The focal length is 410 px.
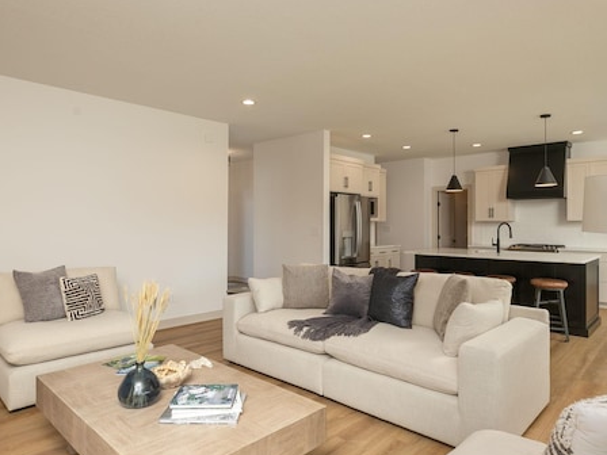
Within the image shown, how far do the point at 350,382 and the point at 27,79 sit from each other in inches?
160

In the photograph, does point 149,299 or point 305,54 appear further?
point 305,54

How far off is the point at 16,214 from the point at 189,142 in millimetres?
2097

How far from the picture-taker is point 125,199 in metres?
4.76

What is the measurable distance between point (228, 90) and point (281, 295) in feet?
7.08

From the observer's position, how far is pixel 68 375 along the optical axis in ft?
7.98

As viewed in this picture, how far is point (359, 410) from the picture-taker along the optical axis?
2.73 m

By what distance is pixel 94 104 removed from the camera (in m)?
4.51

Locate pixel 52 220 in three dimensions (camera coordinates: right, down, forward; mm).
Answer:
(-2565, -71, 4224)

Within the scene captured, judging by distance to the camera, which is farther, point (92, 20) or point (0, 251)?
point (0, 251)

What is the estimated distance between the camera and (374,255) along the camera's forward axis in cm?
729

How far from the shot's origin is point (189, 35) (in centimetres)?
307

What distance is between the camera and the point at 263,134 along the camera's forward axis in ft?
20.7

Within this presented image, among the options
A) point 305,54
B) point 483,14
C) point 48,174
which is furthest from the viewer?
point 48,174

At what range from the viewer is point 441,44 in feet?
10.4

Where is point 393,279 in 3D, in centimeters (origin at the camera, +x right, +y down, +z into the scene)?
(70, 41, 319)

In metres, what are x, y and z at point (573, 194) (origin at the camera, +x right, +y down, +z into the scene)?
(4.33, -0.52, 6.64)

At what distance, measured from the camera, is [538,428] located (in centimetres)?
249

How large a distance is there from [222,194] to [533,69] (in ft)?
12.6

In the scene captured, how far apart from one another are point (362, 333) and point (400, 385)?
478 millimetres

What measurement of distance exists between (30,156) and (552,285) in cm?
545

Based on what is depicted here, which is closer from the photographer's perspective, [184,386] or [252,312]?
[184,386]

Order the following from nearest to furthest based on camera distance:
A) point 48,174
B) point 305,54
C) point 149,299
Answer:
point 149,299 → point 305,54 → point 48,174
